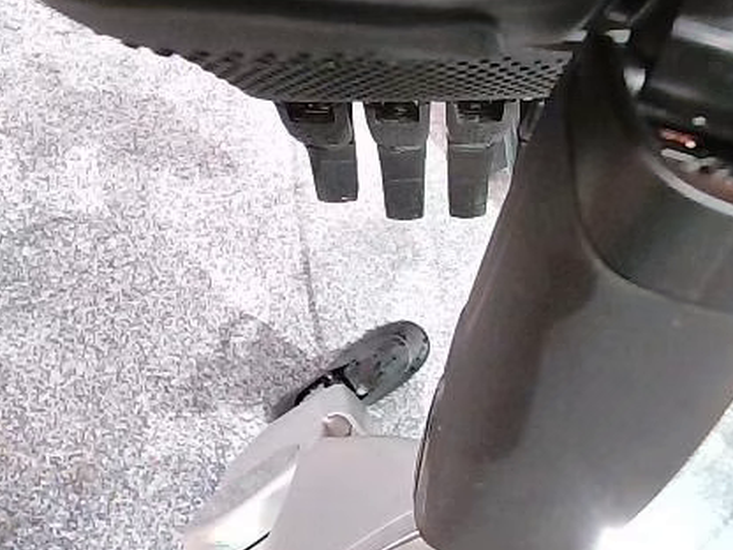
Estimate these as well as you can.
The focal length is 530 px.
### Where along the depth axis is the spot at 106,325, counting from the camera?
I'd estimate 588 mm.

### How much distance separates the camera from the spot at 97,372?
It's roughly 580 mm from the lens.

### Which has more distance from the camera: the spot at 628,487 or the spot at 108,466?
The spot at 108,466, I'd say.

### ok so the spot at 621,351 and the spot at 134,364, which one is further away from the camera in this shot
My answer is the spot at 134,364.

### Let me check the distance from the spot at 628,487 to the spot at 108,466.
About 588 mm.

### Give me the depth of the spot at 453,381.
Depth: 85 mm.

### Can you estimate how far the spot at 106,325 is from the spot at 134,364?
Around 49 mm, point to point.

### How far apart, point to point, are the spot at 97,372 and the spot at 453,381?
Around 573 mm, point to point.

